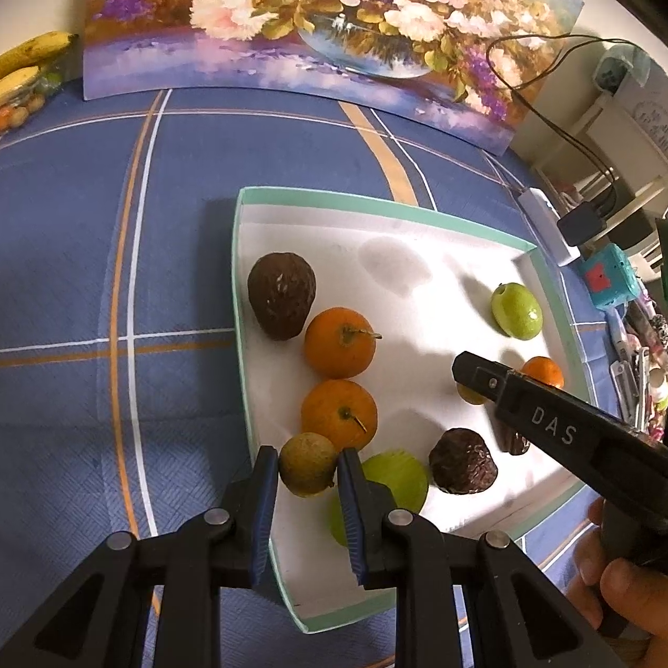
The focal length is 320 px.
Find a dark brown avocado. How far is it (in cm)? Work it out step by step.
Position in the image: (281, 295)
Endpoints: (281, 252), (281, 340)
Size in the image = 340 - 252 = 88 px
True size ~ 4.4 cm
Distance from the camera = focal length * true size / size in the image = 320 * 4.4 / 88 = 16.0 cm
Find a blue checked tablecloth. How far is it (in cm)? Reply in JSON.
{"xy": [36, 316], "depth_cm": 13.6}
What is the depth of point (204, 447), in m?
0.147
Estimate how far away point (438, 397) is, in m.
0.189
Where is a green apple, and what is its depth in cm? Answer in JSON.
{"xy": [517, 311], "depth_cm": 20.1}
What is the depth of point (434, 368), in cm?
19.4
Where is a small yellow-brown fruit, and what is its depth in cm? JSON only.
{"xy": [307, 464], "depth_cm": 11.3}
